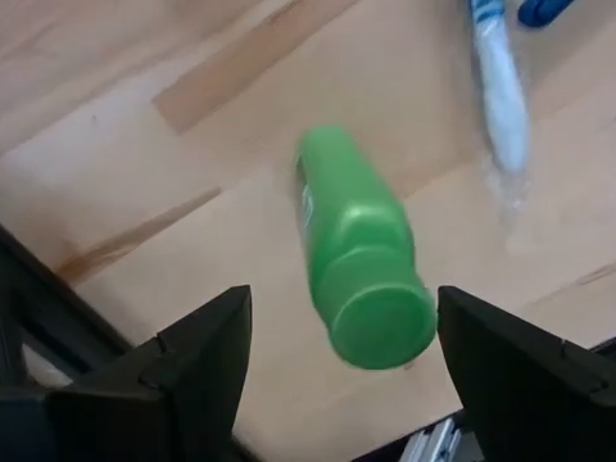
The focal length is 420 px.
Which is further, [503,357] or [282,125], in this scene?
[282,125]

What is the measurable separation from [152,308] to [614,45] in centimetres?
22.3

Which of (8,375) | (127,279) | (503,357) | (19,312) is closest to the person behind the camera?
(503,357)

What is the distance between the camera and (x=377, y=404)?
9.51 inches

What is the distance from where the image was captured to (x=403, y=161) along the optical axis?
0.173 m

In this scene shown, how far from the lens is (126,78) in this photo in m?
0.149

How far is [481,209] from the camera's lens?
187 millimetres

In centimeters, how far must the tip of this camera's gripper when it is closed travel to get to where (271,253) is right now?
8.4

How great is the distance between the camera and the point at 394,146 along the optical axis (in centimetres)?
17.0

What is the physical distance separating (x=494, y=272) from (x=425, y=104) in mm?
93

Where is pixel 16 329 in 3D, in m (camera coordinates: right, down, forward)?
(-0.108, 0.036, 0.151)

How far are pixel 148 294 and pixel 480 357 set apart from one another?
156 mm

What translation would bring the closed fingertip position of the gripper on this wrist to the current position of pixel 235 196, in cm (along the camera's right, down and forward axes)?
(-3.9, -3.4, 6.5)

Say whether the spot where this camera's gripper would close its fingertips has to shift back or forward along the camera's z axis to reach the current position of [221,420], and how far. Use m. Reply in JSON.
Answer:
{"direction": "back", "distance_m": 0.029}

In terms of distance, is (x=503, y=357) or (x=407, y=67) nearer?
(x=503, y=357)

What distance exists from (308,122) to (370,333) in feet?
0.331

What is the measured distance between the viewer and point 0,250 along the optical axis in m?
0.163

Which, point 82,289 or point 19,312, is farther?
point 82,289

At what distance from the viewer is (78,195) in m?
0.168

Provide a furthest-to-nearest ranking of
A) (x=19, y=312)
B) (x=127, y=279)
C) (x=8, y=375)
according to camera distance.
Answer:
(x=127, y=279) > (x=19, y=312) > (x=8, y=375)

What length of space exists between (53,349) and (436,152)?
0.187m

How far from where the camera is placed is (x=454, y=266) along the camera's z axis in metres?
0.200

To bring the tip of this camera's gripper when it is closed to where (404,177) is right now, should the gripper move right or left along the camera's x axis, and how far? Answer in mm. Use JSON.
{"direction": "right", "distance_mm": 32}

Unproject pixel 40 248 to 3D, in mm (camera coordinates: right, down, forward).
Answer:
(-115, 7, 177)

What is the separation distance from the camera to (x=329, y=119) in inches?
6.41

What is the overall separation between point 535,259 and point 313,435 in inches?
6.33

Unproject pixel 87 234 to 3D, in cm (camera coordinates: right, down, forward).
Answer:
(-9.4, 0.1, 17.6)
